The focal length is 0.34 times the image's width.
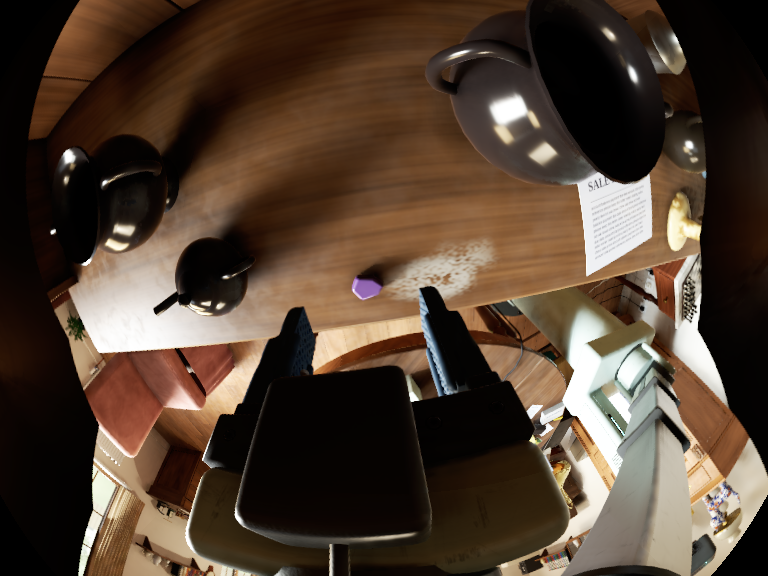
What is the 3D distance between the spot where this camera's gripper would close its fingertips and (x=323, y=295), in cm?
16.0

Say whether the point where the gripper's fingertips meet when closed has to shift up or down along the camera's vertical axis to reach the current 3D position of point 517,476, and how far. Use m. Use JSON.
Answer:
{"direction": "down", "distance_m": 0.025}

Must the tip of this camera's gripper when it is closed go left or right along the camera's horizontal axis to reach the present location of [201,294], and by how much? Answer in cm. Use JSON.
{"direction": "left", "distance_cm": 16.6}

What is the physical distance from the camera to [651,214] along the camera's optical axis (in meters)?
0.280

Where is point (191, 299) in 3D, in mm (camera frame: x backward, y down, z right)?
(-208, 11, -187)

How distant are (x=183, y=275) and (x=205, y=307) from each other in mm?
40

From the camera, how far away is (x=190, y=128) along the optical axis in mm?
205

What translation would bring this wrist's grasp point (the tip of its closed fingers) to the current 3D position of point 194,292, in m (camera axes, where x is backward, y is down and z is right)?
(-0.051, -0.013, -0.171)

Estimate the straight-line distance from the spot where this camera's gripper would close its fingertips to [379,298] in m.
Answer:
0.155

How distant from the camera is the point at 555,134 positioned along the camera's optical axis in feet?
0.378

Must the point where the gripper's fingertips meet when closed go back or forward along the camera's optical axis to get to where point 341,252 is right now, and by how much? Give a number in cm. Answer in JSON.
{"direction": "forward", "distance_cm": 12.8}

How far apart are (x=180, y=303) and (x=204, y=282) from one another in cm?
3.2

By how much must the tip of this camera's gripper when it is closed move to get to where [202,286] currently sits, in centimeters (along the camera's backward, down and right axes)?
(-5.6, -1.9, -16.4)

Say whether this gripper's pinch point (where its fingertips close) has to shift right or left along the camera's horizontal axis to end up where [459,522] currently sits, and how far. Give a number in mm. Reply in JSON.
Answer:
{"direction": "right", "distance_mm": 27}

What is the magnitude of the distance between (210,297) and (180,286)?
0.116 feet

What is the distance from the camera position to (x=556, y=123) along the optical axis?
0.101 m

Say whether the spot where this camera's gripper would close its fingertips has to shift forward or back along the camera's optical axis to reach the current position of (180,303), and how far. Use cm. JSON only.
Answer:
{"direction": "forward", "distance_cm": 3.7}

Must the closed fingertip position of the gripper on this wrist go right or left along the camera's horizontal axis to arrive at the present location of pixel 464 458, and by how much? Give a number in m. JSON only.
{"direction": "right", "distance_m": 0.031}

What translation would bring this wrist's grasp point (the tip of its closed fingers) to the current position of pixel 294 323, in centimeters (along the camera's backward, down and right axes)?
(2.3, 0.2, -3.6)

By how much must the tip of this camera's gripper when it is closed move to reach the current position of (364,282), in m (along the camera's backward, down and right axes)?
(-0.129, -0.023, -0.010)
